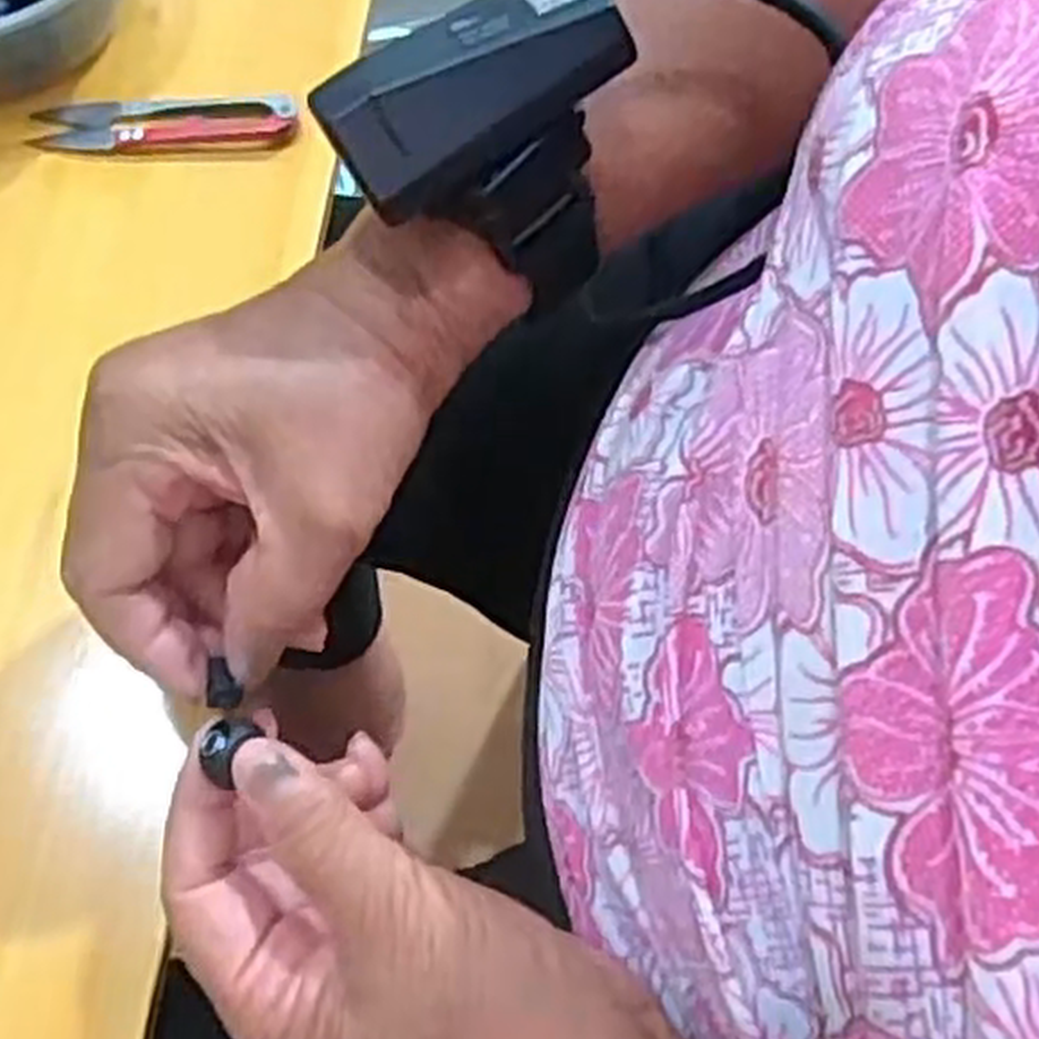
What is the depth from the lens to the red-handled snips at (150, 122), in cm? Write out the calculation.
Edges: (31, 131), (301, 122)
Real size across the view ≈ 10.3 cm
Apparent size = √((301 - 31)² + (131 - 122)²) = 270 px
Focal length ≈ 1200 px
Distance from the camera = focal length · real size / apparent size = 1200 · 10.3 / 270 = 45.8 cm
